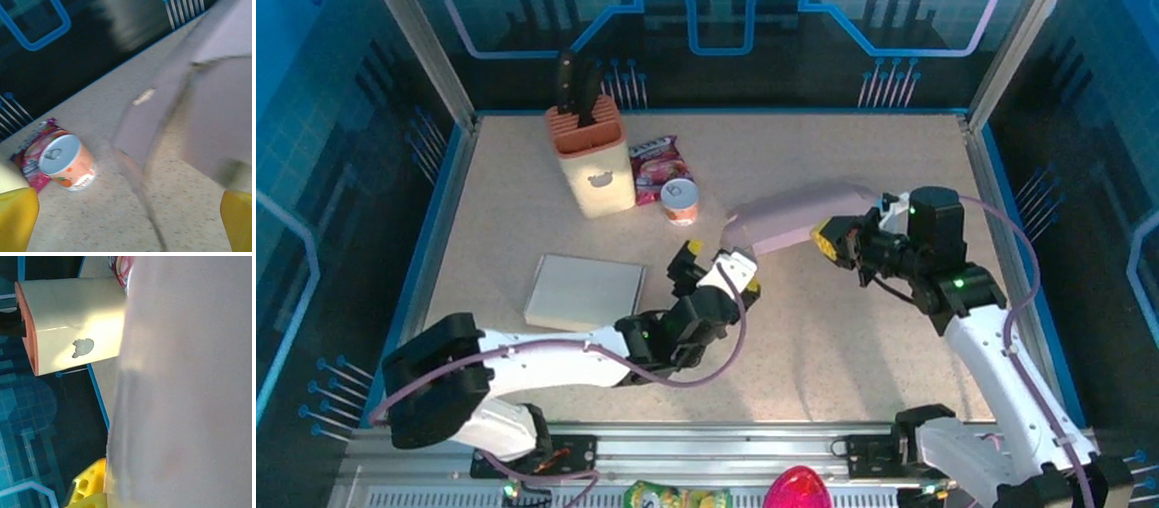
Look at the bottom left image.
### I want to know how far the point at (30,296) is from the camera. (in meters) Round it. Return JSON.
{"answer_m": 0.46}

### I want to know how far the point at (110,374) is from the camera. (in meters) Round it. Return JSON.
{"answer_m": 0.74}

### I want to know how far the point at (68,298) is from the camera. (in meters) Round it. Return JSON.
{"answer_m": 0.48}

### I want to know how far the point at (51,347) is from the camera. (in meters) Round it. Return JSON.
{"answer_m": 0.47}

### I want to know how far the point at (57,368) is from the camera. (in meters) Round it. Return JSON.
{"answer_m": 0.52}

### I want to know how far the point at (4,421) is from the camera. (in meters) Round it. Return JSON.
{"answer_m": 0.79}

